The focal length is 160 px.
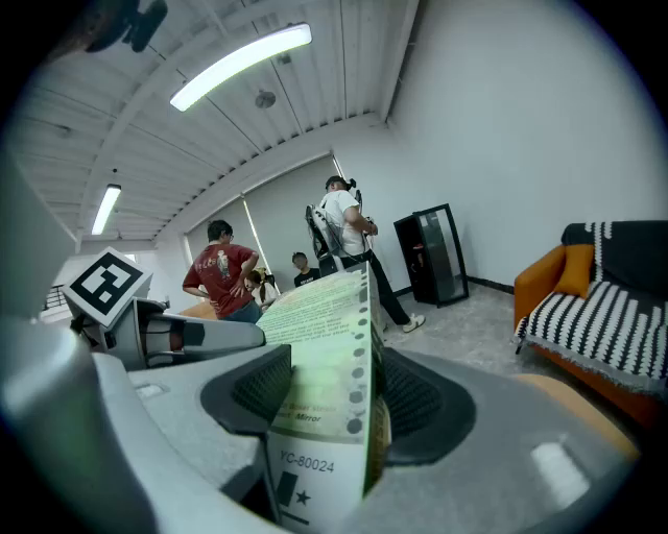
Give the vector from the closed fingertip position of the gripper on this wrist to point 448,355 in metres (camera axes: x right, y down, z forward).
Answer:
(0.782, 0.546, 0.759)

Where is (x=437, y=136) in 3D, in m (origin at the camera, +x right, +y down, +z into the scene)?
(1.126, -1.449, 1.246)

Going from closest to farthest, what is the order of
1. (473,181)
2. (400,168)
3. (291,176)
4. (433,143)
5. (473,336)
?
(473,336), (473,181), (433,143), (400,168), (291,176)

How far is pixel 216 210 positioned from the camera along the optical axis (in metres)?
2.455

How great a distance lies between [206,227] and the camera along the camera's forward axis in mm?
2629

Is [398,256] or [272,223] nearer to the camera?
[398,256]

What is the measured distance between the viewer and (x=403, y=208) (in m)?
2.125

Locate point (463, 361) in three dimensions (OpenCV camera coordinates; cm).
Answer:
(81.9, 59.6, 75.0)

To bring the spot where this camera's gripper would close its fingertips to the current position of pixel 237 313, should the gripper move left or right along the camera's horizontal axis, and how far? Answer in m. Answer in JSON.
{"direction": "left", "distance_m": 0.728}

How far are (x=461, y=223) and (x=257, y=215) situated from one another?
304.1cm

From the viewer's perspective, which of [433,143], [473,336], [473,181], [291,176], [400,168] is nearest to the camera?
[473,336]

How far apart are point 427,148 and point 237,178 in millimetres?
2913

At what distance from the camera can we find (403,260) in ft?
7.272

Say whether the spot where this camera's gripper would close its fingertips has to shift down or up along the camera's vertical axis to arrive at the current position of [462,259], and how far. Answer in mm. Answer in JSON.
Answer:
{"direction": "up", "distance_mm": 140}

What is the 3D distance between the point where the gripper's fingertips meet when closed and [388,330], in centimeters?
158.0

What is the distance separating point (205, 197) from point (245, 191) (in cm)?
87.8

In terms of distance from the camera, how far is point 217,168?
195.4cm

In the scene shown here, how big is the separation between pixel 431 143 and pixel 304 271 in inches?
90.64

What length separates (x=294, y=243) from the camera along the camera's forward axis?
2.537 meters

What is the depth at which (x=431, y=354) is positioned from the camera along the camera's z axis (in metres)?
0.947

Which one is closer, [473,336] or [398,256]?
[473,336]

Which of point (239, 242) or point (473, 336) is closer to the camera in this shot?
point (473, 336)

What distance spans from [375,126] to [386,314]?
2.825 metres

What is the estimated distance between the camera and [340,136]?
2.060 meters

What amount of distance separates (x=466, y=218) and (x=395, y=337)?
4.909 ft

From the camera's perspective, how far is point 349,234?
3.935 feet

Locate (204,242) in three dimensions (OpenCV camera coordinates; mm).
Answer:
(-2688, -523, 2675)
